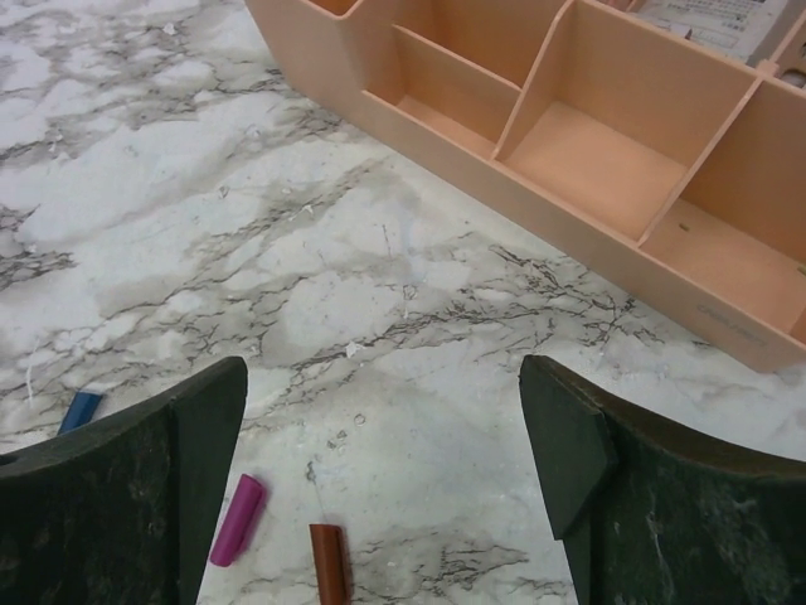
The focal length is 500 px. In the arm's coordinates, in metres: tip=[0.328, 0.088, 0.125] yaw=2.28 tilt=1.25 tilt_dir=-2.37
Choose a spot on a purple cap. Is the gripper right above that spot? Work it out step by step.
Purple cap: pixel (239, 526)
Spot straight below the gripper: (426, 415)
Offset right in the image ≈ -0.091 m
Offset up in the image ≈ -0.051 m
Image right, in the arm's axes = (cos(yaw), sin(yaw)) = (cos(2.28), sin(2.28)) = (-0.651, 0.759)
Image up, in the arm's axes = (-sin(yaw), cos(yaw)) = (-0.759, -0.651)
Move = offset right * image right + offset up * image up = -0.091 * (-0.651, 0.759) + (-0.051) * (-0.759, -0.651) = (0.098, -0.036) m
New position = tip + move = (0.328, 0.088) + (0.098, -0.036) = (0.426, 0.052) m
Length of the move = sqrt(0.098^2 + (-0.036)^2) = 0.104 m
Lined up (within 0.02 m)? 0.104 >= 0.02, so no
